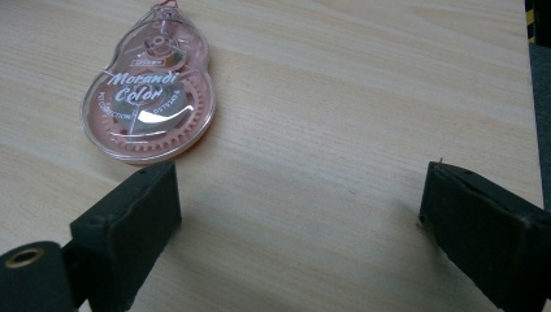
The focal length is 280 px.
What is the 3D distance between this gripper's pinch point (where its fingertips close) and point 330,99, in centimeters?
4.0

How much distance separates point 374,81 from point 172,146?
96mm

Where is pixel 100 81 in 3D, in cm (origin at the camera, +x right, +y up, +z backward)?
(-7.1, 3.0, -11.4)

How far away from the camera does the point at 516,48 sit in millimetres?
145

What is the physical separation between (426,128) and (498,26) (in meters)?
0.086

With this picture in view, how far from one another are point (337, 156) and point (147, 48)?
0.308ft

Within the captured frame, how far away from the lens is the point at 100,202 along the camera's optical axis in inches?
2.51

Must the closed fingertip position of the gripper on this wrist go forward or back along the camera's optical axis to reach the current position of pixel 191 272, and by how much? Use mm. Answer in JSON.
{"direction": "back", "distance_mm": 17}

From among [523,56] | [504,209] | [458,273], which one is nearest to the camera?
[504,209]

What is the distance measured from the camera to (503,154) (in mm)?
116

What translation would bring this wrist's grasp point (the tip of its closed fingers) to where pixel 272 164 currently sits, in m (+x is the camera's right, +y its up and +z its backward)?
(-0.010, 0.003, -0.002)

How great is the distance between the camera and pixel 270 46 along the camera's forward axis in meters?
0.145

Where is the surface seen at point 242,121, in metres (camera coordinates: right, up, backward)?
(-0.014, 0.015, -0.123)

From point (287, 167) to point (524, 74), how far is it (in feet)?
0.415

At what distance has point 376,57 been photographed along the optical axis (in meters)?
0.142

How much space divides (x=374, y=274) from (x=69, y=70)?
16.3 cm

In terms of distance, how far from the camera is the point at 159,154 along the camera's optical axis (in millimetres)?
109

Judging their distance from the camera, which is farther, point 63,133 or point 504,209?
point 63,133

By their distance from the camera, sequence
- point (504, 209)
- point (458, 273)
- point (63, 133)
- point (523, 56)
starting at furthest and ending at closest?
point (523, 56) → point (63, 133) → point (458, 273) → point (504, 209)

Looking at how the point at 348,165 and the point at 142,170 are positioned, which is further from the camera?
the point at 348,165

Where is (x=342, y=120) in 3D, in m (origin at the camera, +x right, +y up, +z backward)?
(0.030, 0.016, -0.124)

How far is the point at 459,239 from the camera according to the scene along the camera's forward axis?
0.074 metres

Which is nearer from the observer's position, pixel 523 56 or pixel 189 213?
pixel 189 213

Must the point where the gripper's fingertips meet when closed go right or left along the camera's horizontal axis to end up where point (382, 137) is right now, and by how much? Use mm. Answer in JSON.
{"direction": "right", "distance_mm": 37}

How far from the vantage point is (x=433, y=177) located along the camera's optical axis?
3.24 inches

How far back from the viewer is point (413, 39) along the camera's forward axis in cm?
14.8
